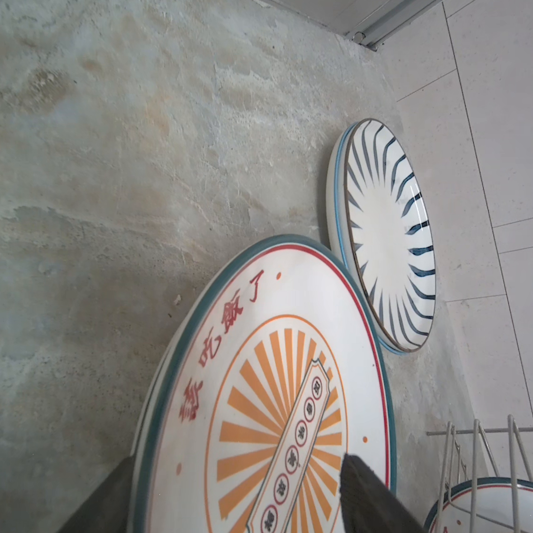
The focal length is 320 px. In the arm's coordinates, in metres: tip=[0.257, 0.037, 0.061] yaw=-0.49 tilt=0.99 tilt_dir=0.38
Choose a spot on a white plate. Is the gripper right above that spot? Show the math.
White plate: at (252, 429)
Spot straight below the gripper: (181, 457)
Gap right in the picture: about 0.045 m
Gap up in the picture: about 0.003 m
Picture right, in the arm's axes = (cos(yaw), sin(yaw)) = (cos(-0.49), sin(-0.49)) = (0.882, -0.471)
Picture up, in the arm's axes = (-sin(yaw), cos(yaw)) = (0.471, 0.882)
Move = gap right * picture right + gap up * picture up = 0.045 * (0.882, -0.471) + 0.003 * (0.471, 0.882) = (0.041, -0.019) m
Goal = tip + move = (0.257, 0.037) + (0.041, -0.019) = (0.298, 0.018) m
Length of the move = sqrt(0.041^2 + (-0.019)^2) = 0.045 m
Lined up (within 0.02 m)? 0.045 >= 0.02, so no
